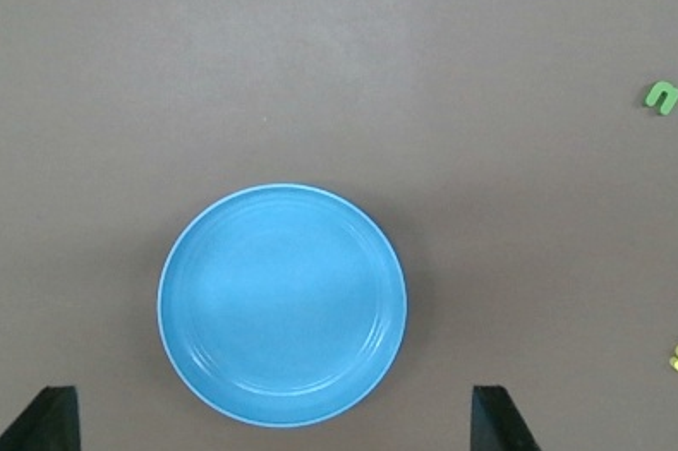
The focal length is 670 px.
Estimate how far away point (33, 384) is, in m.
0.549
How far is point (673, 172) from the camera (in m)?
0.556
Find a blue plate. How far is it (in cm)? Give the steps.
Position in the image: (282, 292)
Opposite edges: (158, 305), (405, 305)
Apparent size = 405 - 158 = 247 px
Physical size ≈ 19.7 cm
Distance from the camera = focal length · physical size / apparent size = 670 · 19.7 / 247 = 53.4 cm
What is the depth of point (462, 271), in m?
0.555
